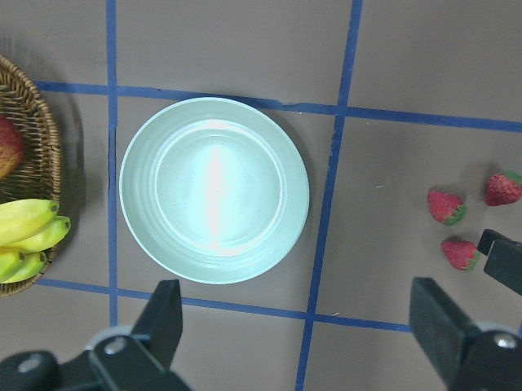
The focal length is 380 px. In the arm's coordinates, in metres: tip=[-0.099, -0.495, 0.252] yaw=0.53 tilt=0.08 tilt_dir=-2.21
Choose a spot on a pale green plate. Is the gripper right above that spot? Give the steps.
Pale green plate: pixel (214, 191)
Going straight down, the gripper lands at: (301, 178)
Gap right in the image ~ -0.092 m
Gap up in the image ~ -0.017 m
Image right, in the arm's axes = (cos(yaw), sin(yaw)) = (cos(0.53), sin(0.53)) = (0.863, 0.506)
Image up, in the arm's axes = (-sin(yaw), cos(yaw)) = (-0.506, 0.863)
Move = gap right * image right + gap up * image up = -0.092 * (0.863, 0.506) + (-0.017) * (-0.506, 0.863) = (-0.071, -0.061) m
New position = tip + move = (-0.099, -0.495) + (-0.071, -0.061) = (-0.170, -0.556) m
Length of the move = sqrt((-0.071)**2 + (-0.061)**2) = 0.094 m
Lined up (within 0.02 m)? 0.094 >= 0.02, so no
